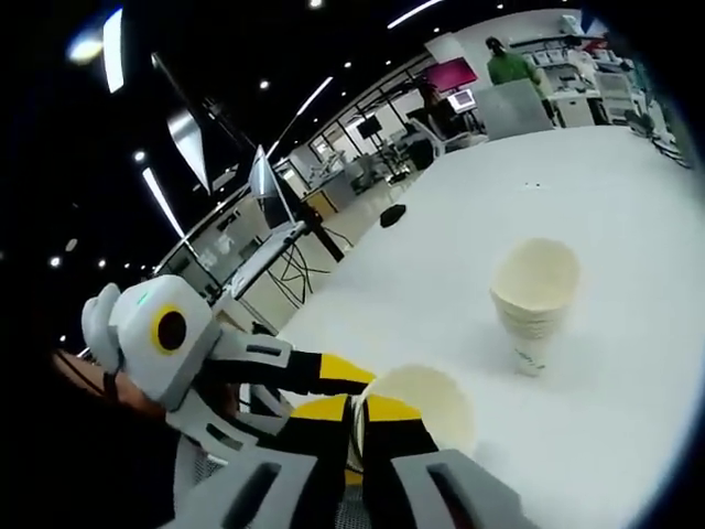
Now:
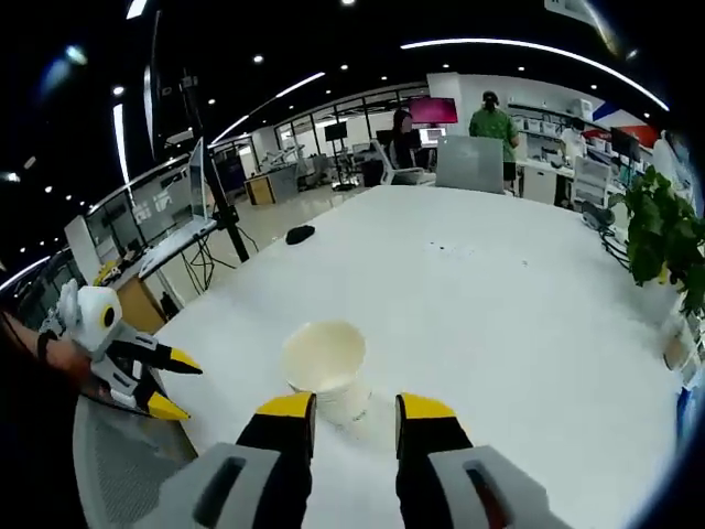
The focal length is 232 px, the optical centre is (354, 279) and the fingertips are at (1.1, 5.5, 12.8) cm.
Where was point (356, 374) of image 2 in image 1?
[573, 296]
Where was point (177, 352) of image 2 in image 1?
[330, 358]
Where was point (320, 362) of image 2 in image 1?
[536, 284]
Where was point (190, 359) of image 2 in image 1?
[351, 367]
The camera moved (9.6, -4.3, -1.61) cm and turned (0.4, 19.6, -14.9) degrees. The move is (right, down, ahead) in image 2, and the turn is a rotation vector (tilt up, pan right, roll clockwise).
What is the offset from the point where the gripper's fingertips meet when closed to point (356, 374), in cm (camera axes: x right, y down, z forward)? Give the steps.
In image 1: (573, 296)
Lens distortion: too large to triangulate
Depth by eye ≈ 16.9 cm
Right of the camera ≈ 0.2 cm
Down from the camera ≈ 7.3 cm
From the fingertips = (right, down, depth) − fingertips = (0.2, 7.3, 16.9) − (1.1, 5.5, 12.8) = (-0.9, 1.8, 4.1) cm
Would the fingertips close on that exact spot? no
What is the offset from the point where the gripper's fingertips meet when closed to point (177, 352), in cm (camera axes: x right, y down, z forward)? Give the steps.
In image 1: (330, 358)
Lens distortion: too large to triangulate
Depth by eye ≈ 22.8 cm
Right of the camera ≈ -23.1 cm
Down from the camera ≈ 9.5 cm
From the fingertips = (right, down, depth) − fingertips = (-23.1, 9.5, 22.8) − (1.1, 5.5, 12.8) = (-24.2, 4.0, 10.0) cm
Would the fingertips close on that exact spot? no
